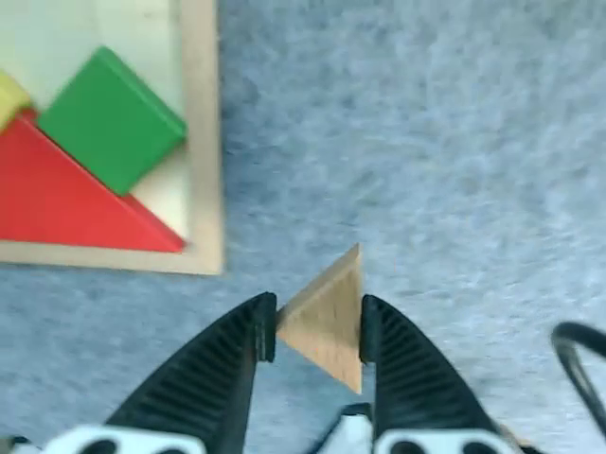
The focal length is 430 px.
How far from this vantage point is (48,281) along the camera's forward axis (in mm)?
179

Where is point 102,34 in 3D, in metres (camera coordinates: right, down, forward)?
(-0.066, -0.060, 0.134)

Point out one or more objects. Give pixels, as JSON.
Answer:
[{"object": "plain wooden triangle", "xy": [327, 317]}]

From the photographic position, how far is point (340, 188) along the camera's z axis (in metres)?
0.161

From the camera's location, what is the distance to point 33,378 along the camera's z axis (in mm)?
203

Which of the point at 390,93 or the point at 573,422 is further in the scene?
the point at 573,422

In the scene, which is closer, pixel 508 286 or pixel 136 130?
pixel 136 130

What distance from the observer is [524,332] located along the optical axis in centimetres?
19.4

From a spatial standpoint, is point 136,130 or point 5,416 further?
point 5,416

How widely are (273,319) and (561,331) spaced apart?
0.145m

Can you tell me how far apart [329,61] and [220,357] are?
0.319 feet

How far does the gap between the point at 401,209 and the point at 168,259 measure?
92 mm

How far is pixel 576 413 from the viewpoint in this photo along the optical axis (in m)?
0.219

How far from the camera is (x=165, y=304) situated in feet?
0.606

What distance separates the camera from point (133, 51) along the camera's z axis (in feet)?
0.446

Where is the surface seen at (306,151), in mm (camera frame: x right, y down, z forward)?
(-3, -27, 154)

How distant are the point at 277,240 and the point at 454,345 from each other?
0.097 m

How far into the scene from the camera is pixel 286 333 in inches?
4.77
